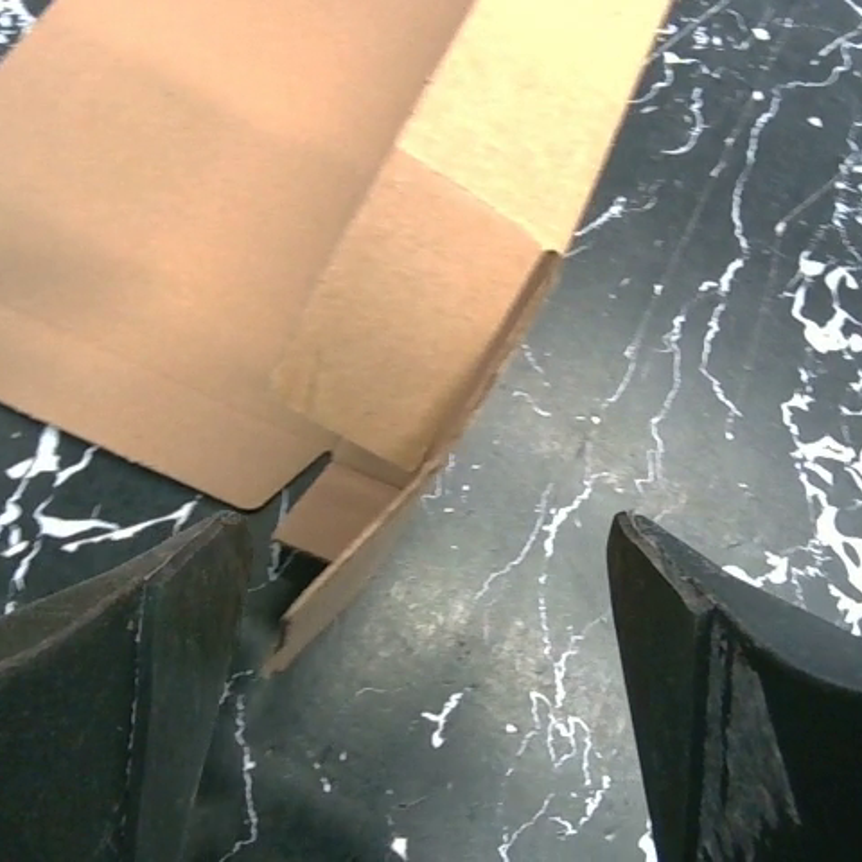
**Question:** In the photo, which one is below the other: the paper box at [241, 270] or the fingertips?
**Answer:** the fingertips

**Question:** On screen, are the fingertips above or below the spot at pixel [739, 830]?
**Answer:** above

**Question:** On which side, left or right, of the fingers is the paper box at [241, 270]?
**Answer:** left

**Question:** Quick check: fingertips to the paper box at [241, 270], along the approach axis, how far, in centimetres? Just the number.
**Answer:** 12.5

